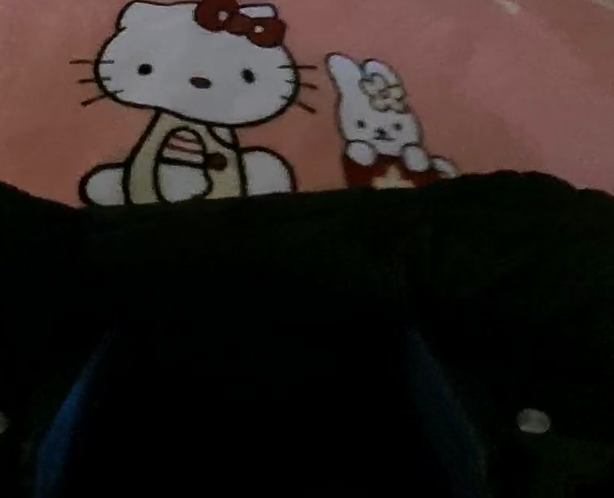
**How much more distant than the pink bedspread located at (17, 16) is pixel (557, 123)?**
Approximately 103mm.

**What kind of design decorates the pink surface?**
Cartoon characters, a cat and a rabbit

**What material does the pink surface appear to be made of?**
Fabric

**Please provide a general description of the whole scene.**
The upper part of the view shows a pink surface printed with a white cartoon cat wearing a red bow and a smaller white rabbit. A very dark item fills most of the lower part, with faint blue areas and a small pale, shiny spot visible at the right. The lighting is dim, so few details of the dark area can be made out.

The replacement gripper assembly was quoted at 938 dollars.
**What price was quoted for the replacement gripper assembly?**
938 dollars

